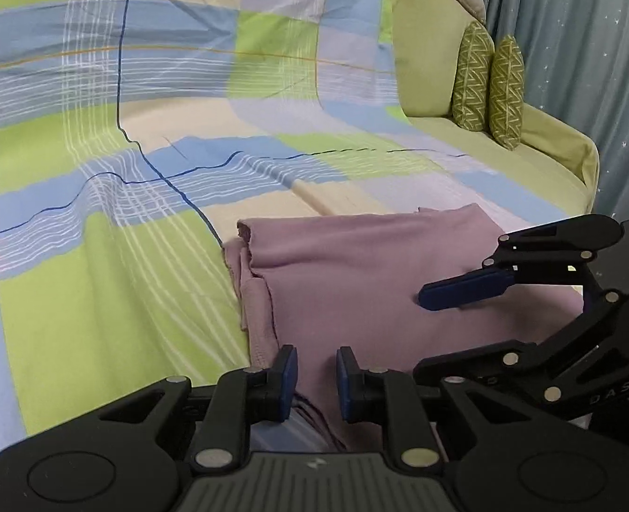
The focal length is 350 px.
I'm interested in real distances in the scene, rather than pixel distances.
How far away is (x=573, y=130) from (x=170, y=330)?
4.976 feet

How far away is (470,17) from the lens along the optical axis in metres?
0.874

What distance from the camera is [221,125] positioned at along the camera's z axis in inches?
16.70

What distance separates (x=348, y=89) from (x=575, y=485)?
68.0 cm

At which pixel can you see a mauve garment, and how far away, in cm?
(366, 268), 21.7 cm

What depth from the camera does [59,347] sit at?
13.2 cm

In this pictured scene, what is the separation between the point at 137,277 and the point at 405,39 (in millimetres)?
792

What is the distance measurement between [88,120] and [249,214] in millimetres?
292

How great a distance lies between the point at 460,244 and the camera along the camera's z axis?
0.870 feet

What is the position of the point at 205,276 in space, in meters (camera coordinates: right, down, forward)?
(-0.063, 0.012, 0.195)

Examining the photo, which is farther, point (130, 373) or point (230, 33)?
point (230, 33)

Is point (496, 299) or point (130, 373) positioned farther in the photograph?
point (496, 299)

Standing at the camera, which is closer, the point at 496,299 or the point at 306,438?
the point at 306,438

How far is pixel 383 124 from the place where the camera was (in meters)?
0.581

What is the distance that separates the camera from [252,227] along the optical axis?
0.218 meters

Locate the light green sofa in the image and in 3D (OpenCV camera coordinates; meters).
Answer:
(553, 141), at (0.947, -0.471, 1.107)

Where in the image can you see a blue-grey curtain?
[600,61]

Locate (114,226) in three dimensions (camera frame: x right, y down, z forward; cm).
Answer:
(-13.4, -2.1, 20.8)

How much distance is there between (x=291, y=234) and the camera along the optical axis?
223 millimetres

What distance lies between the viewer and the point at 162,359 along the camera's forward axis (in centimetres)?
13.8
